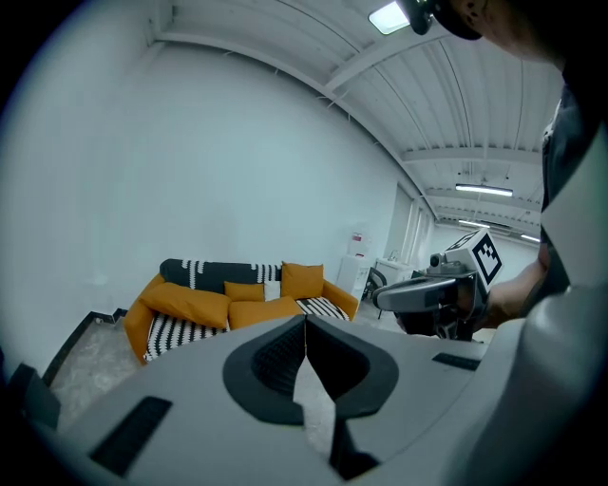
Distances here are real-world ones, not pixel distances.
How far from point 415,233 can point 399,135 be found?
3.02m

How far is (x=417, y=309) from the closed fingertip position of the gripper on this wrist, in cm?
12.8

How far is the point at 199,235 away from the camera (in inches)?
41.38

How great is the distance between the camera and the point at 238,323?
30.11 inches

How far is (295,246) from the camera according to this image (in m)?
1.55

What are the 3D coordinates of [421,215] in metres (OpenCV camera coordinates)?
(3.739, -0.881, 3.728)

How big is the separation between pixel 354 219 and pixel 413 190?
99.86 inches

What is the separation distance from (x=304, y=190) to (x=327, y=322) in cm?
152.3

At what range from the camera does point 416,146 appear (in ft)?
5.98

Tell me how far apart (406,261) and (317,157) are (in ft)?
12.20

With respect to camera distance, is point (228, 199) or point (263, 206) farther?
point (263, 206)

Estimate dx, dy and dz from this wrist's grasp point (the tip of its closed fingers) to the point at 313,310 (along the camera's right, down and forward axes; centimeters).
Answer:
(9.4, 54.9, 110.2)

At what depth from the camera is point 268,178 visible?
1269 mm

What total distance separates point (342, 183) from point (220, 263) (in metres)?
1.66

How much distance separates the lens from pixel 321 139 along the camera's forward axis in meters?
1.46

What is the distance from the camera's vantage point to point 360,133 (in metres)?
1.75

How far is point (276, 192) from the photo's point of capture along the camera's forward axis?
4.383 feet

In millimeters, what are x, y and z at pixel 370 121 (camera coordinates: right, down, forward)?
(975, -1745, 1567)

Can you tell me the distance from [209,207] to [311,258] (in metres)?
1.18

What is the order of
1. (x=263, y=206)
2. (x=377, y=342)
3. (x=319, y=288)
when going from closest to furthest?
(x=377, y=342) → (x=263, y=206) → (x=319, y=288)

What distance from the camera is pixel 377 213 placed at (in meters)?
2.24

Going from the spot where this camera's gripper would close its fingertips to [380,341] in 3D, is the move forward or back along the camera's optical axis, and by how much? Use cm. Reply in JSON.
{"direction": "back", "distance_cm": 4.6}

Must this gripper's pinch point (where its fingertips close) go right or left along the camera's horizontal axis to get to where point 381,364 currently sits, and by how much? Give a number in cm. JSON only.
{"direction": "right", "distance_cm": 2.6}

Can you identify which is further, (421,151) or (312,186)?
(421,151)

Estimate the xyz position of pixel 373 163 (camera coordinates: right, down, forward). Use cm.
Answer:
(114.6, -129.3, 199.8)

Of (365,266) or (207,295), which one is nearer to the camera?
(207,295)

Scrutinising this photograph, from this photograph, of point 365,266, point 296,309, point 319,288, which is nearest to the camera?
point 296,309
